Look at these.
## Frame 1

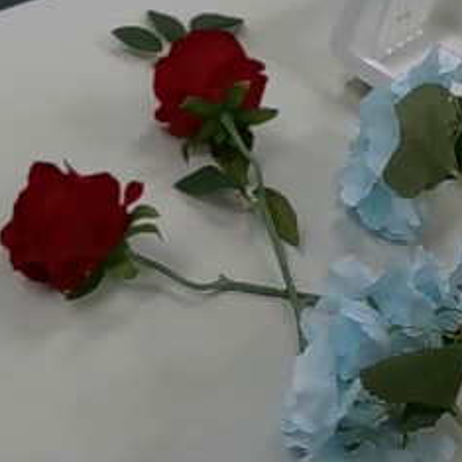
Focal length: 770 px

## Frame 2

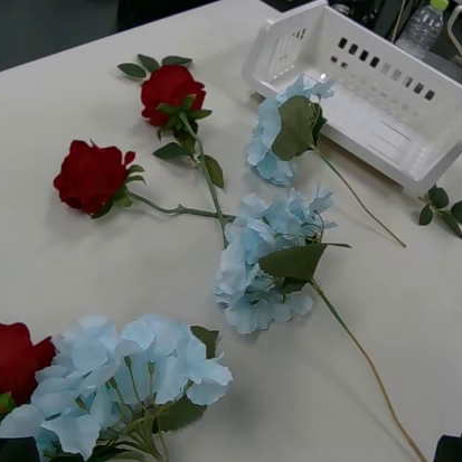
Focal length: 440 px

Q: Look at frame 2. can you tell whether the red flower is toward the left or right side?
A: Left
